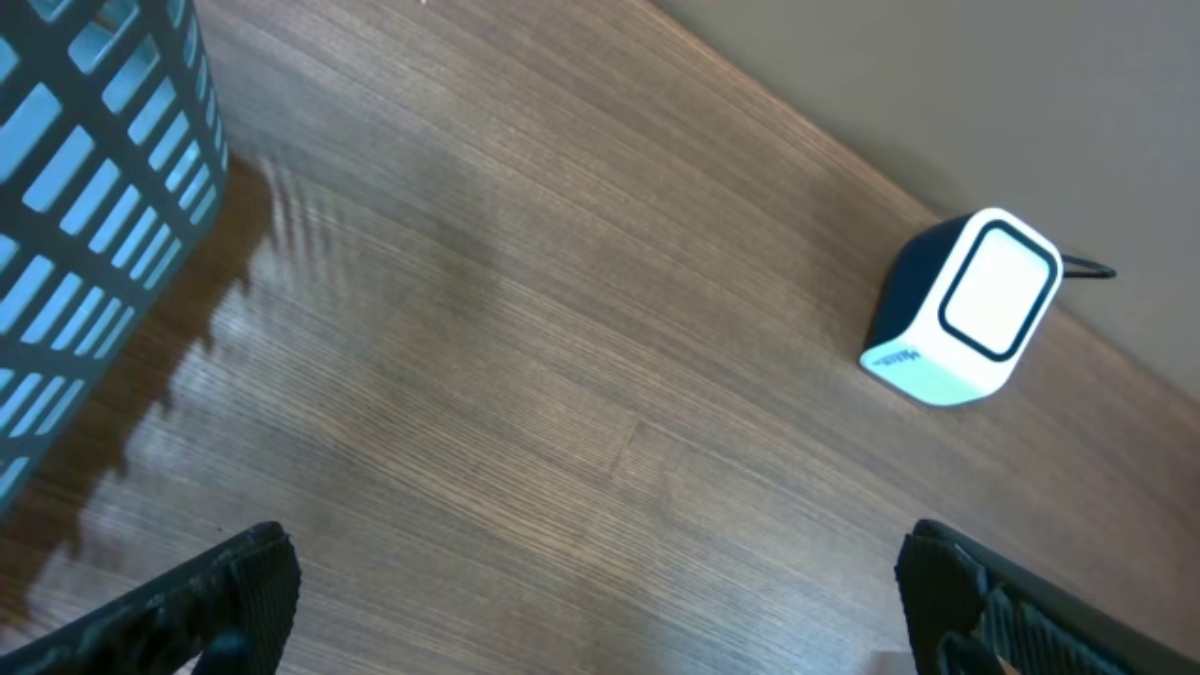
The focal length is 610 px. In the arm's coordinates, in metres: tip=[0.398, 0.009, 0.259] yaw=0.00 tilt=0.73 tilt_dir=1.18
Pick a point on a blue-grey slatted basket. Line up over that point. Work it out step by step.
Blue-grey slatted basket: pixel (115, 150)
Going straight down, the gripper lands at: (448, 489)
Offset right in the picture ≈ -0.128 m
Offset up in the picture ≈ 0.116 m
Picture right, in the arm's axes = (cos(yaw), sin(yaw)) = (cos(0.00), sin(0.00)) = (1.000, 0.000)
Picture up, in the arm's axes = (-sin(yaw), cos(yaw)) = (0.000, 1.000)
Move = offset right * picture right + offset up * picture up = -0.128 * (1.000, 0.000) + 0.116 * (0.000, 1.000) = (-0.128, 0.116) m
Target = tip + move = (0.398, 0.009) + (-0.128, 0.116) = (0.270, 0.125) m
Distance to move = sqrt((-0.128)^2 + 0.116^2) = 0.173 m
Lined up before moving (within 0.02 m)? 0.173 >= 0.02, so no
